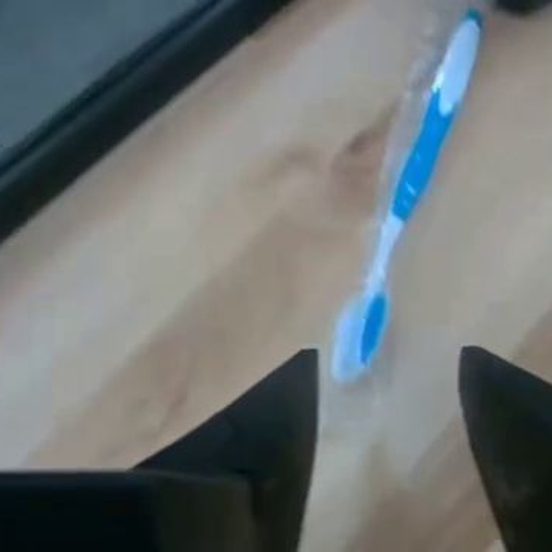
Query: Would you need to slide right to line up with the handle?
Result: yes
Query: how far in front of the tool tip is the toothbrush, along the approach
No need to be exact. Reply in plain English.
Result: Looking down the gripper's axis, the fingertips are behind the toothbrush by 0.06 m.
Query: the depth at the handle? No need to be exact. Reply in plain English.
Result: The handle is at a depth of 0.21 m.
